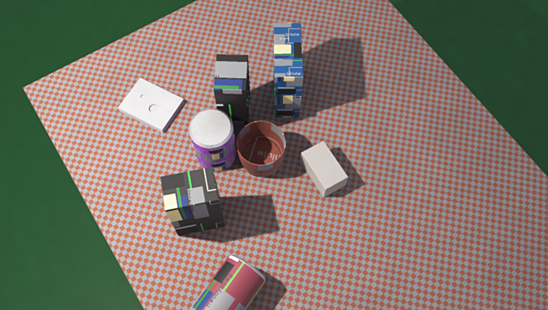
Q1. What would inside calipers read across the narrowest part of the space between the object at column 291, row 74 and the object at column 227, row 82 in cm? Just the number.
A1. 4.4

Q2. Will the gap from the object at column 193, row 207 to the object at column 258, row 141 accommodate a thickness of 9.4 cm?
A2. no

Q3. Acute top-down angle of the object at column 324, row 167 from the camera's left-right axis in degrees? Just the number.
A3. 60

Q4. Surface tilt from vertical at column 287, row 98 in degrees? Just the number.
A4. 0

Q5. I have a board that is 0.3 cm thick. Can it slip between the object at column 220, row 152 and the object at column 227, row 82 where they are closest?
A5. yes

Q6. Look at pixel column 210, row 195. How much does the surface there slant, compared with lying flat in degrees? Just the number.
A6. 0

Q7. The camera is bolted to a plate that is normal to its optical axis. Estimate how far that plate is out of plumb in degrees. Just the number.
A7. 66

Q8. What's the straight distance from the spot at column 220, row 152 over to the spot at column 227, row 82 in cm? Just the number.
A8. 12.2

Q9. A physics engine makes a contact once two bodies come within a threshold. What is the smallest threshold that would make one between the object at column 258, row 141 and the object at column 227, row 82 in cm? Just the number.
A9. 1.3

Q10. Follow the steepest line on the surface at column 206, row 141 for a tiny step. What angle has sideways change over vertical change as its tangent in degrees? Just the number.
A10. 89

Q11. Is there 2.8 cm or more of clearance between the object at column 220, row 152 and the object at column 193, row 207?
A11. yes

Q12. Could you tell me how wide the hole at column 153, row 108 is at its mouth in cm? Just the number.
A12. 1.9

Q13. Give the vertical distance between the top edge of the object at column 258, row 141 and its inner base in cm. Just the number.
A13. 6.7

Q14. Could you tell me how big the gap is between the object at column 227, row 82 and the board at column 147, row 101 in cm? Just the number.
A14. 7.5

